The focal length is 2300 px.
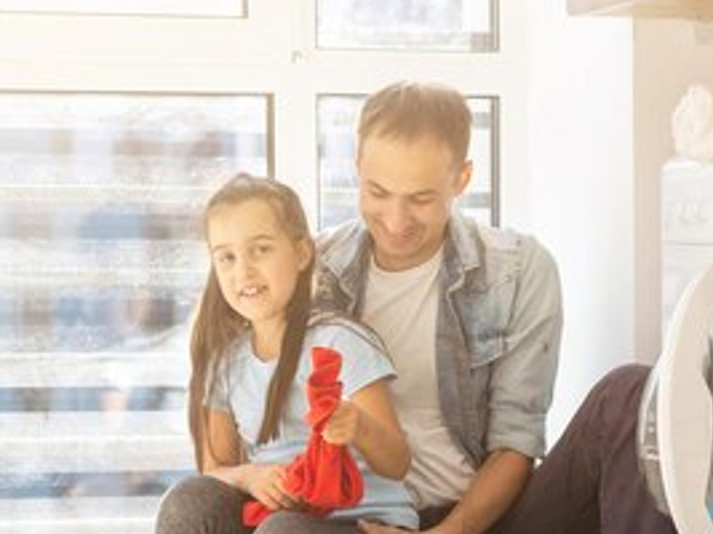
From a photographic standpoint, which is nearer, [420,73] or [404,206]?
[404,206]

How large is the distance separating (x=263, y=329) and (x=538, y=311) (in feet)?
1.39

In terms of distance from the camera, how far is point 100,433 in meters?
3.79

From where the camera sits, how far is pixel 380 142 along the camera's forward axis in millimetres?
3305

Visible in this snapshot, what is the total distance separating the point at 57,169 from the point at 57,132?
61 mm

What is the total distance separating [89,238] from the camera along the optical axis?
12.4 ft

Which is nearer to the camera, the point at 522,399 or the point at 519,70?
the point at 522,399

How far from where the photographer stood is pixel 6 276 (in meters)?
3.77

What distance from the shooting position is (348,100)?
12.8 ft

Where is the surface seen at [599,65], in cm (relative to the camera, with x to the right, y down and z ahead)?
(39, -32, 367)

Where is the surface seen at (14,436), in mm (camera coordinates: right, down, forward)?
(-561, 278, 3768)

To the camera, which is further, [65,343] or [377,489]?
[65,343]

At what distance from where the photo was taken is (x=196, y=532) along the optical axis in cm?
311

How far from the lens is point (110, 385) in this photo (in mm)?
3796

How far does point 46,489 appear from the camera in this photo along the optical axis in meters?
3.77

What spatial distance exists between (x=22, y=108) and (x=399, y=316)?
796 millimetres

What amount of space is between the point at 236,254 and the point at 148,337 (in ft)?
2.23

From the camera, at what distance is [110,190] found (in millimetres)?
3802

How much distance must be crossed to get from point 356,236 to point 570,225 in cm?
52

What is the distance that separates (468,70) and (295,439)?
983mm

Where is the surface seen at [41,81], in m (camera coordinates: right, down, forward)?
(-0.51, -0.30, 3.75)
